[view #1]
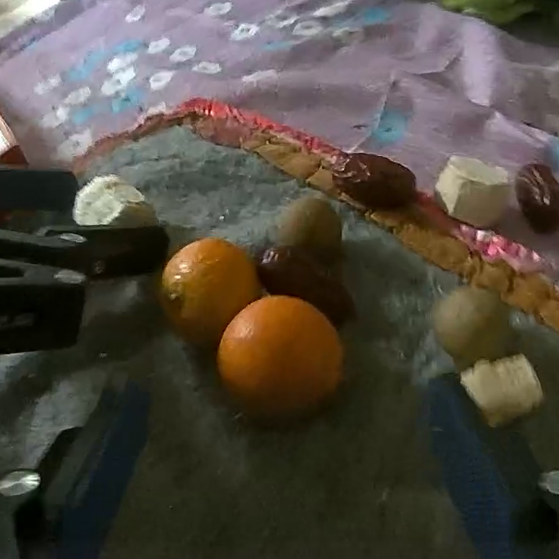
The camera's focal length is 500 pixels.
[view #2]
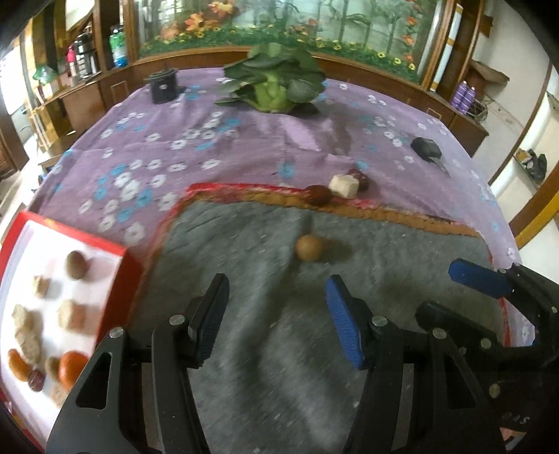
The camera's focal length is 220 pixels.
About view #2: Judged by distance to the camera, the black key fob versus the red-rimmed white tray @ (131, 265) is farther.
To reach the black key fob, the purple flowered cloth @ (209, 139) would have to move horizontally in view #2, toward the right.
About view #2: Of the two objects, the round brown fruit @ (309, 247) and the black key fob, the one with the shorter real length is the round brown fruit.
